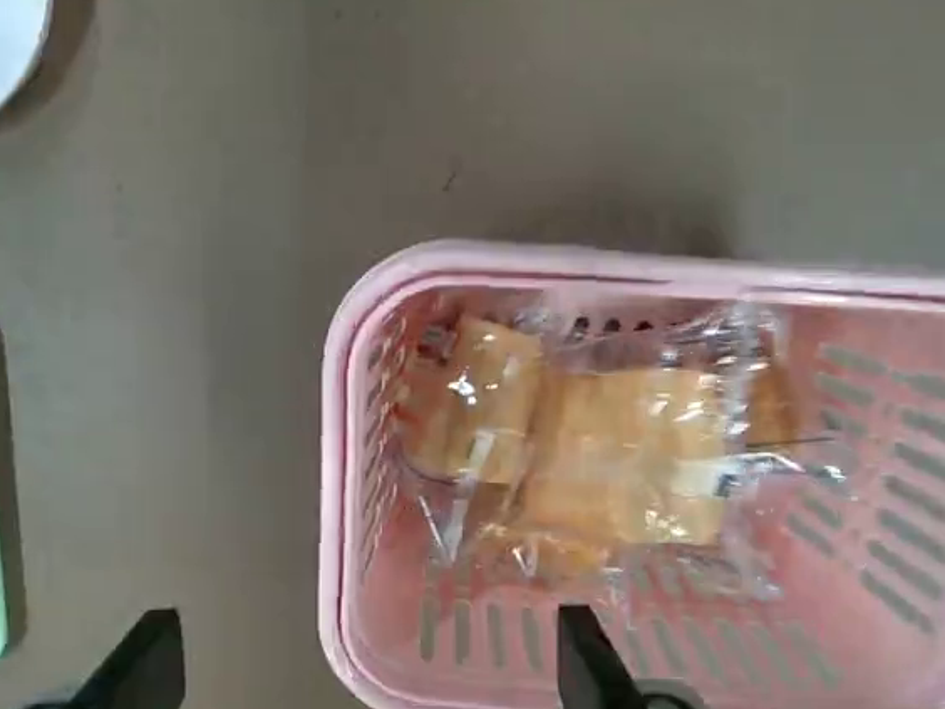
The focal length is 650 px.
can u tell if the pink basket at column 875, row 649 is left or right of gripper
right
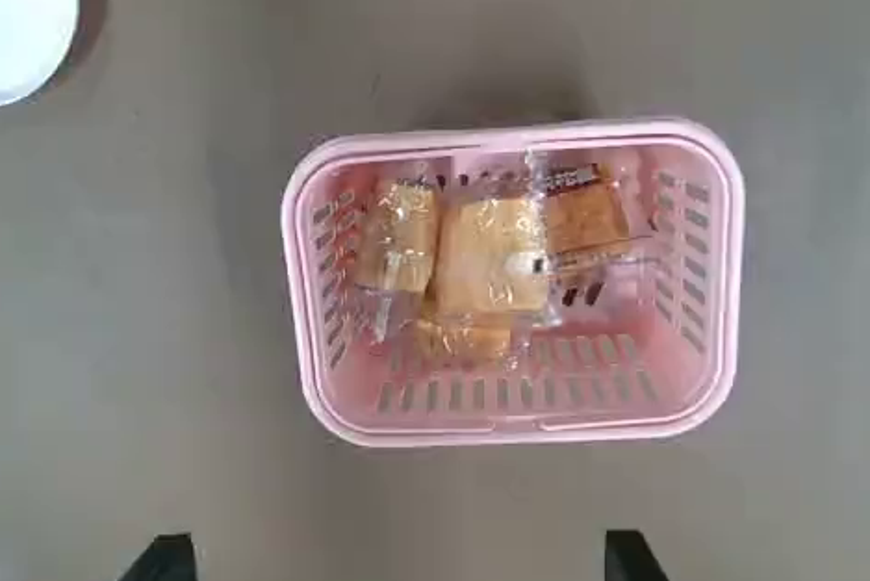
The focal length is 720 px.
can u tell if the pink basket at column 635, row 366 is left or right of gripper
right
